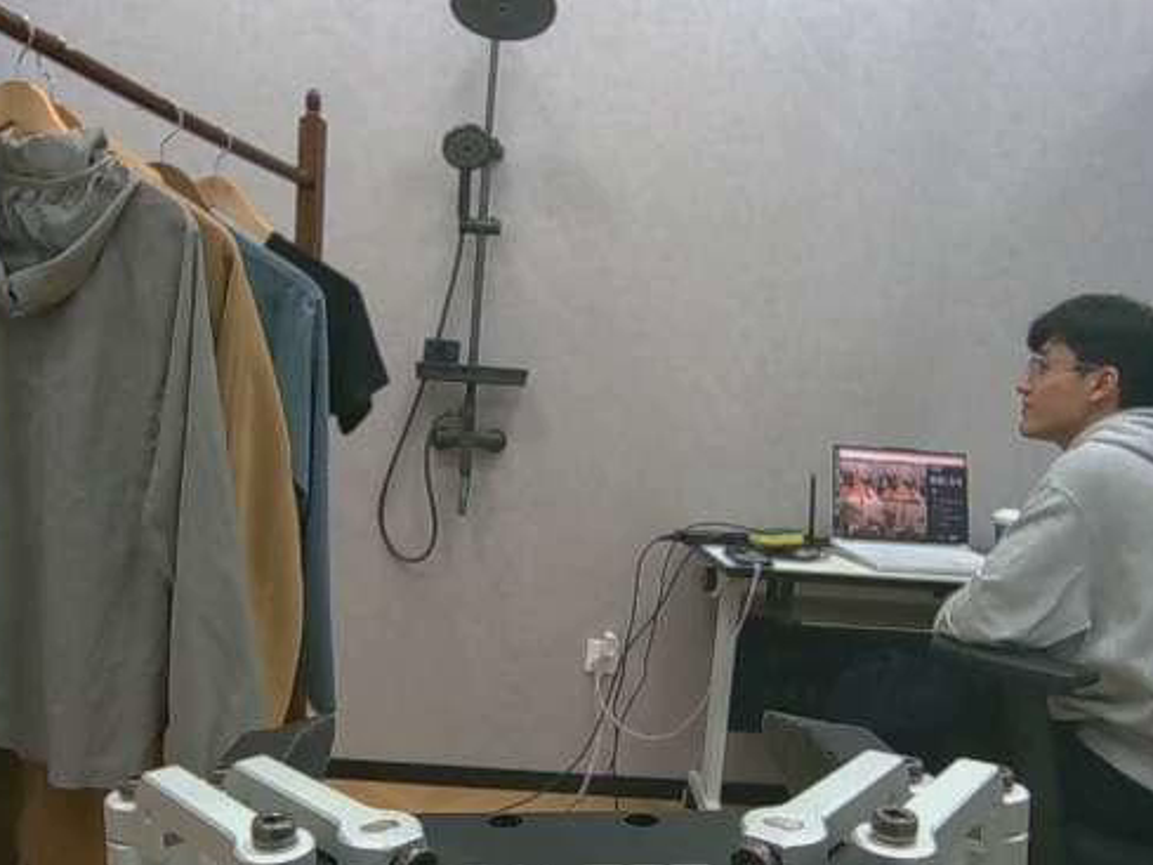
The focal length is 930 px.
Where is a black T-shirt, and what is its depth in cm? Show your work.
Location: (354, 366)
Edge pixels: (309, 256), (370, 412)
Apparent size = √((370 − 309)² + (412 − 256)²) = 168 px
Actual size ≈ 24.6 cm
Depth = focal length × actual size ÷ apparent size = 930 × 24.6 ÷ 168 = 136.2 cm
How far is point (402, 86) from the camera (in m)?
2.327
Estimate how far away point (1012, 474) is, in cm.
246.7
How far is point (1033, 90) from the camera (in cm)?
234.3
